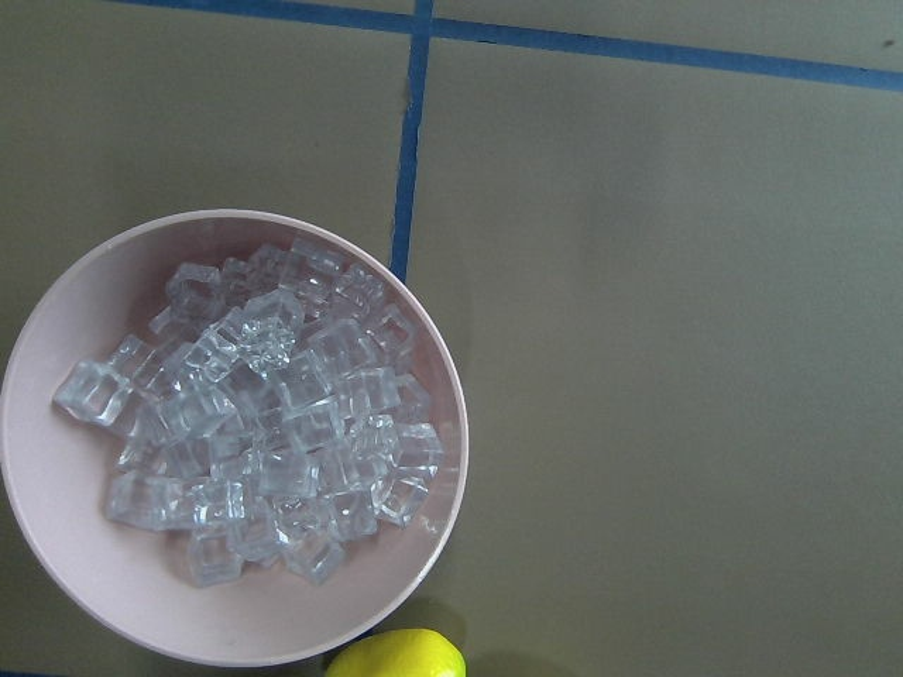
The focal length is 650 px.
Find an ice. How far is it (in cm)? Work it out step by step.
Pixel: (215, 564)
Edges: (187, 560), (233, 551)
Size in pixels = √((233 - 187)² + (560 - 551)²) = 47 px
Actual size ≈ 2.5 cm
Distance = focal length × actual size / size in pixels = 650 × 2.5 / 47 = 34.6 cm
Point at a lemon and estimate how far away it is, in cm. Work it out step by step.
Pixel: (418, 652)
Edges: (340, 653), (459, 653)
Size in pixels = 459 - 340 = 119 px
Actual size ≈ 6.7 cm
Distance = focal length × actual size / size in pixels = 650 × 6.7 / 119 = 36.6 cm
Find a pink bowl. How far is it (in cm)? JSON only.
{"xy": [268, 619], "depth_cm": 31.7}
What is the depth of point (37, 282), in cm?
36.7
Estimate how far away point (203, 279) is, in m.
0.327
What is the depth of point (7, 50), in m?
0.354
